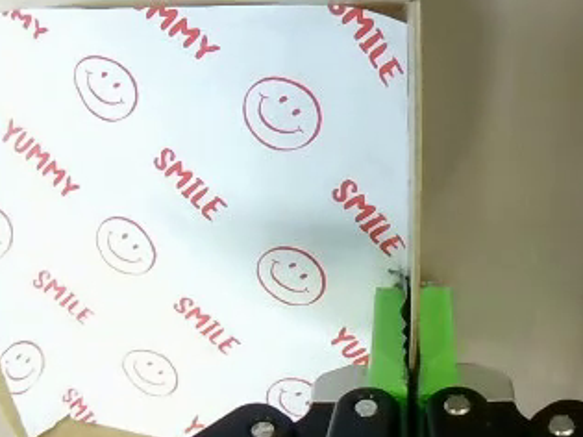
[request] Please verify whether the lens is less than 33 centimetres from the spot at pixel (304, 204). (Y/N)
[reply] Y
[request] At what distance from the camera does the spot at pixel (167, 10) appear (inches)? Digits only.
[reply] 5.2
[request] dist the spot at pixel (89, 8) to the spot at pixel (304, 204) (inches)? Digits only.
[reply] 2.5
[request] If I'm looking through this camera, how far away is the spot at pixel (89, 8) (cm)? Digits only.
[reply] 13.6
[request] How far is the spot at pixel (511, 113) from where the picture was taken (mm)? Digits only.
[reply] 129
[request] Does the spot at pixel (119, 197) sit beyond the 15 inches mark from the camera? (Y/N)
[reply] N
